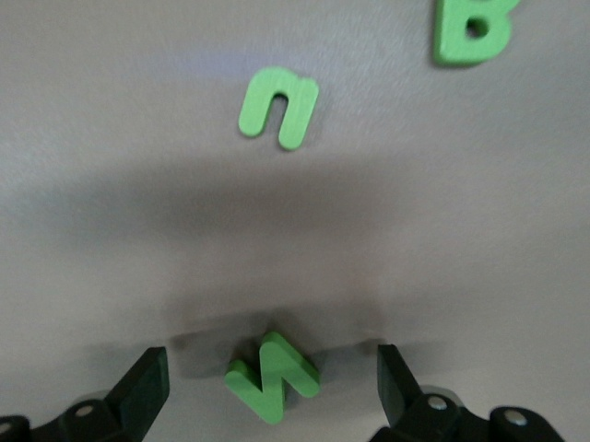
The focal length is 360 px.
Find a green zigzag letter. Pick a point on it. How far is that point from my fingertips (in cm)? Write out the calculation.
Where the fingertips would meet: at (273, 352), depth ≈ 16.4 cm
Green zigzag letter: at (283, 366), depth ≈ 14.3 cm
Ahead = object depth − fingertip depth = 14.3 − 16.4 = -2.1 cm
Right of the fingertips ≈ 0.5 cm
Down from the fingertips ≈ -0.2 cm
Total distance = √(ahead² + right² + down²) = √((-2.1)² + 0.5² + (-0.2)²) = 2.2 cm
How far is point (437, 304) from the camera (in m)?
0.144
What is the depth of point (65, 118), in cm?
12.8
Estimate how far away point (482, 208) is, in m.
0.135
